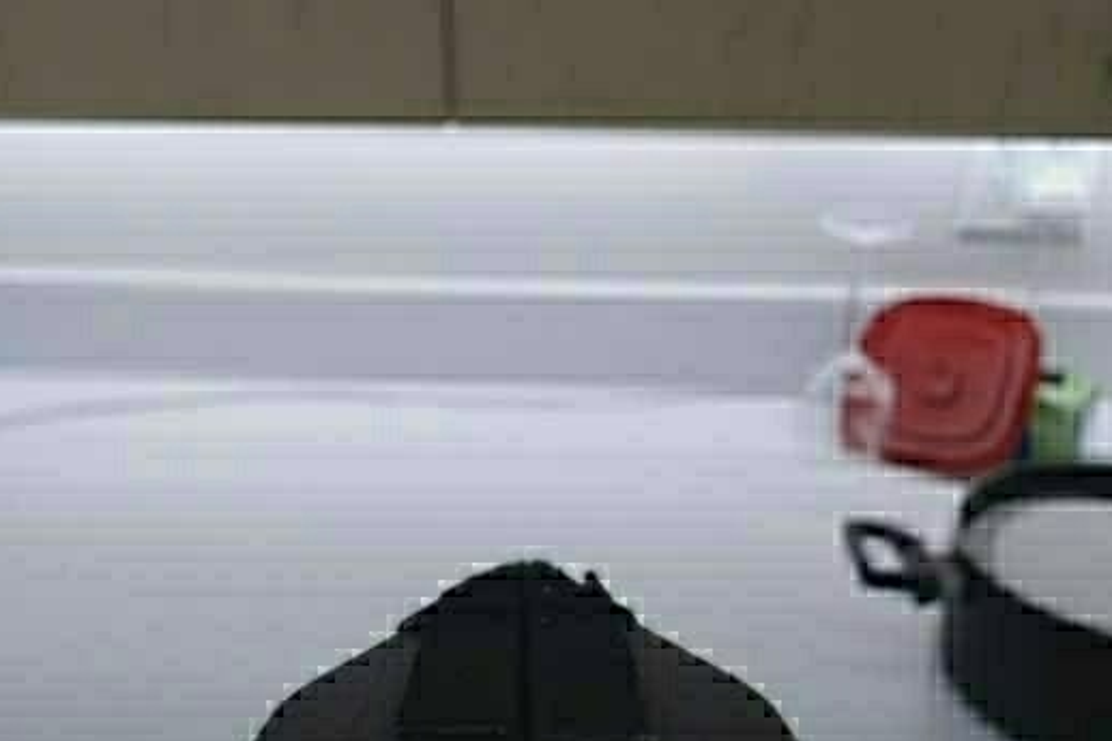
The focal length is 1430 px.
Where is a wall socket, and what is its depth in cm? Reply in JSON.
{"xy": [1025, 190], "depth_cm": 122.0}
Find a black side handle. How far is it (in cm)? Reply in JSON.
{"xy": [915, 576], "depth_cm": 87.1}
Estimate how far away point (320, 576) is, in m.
0.982
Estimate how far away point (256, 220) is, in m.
1.235
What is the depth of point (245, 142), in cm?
120.7
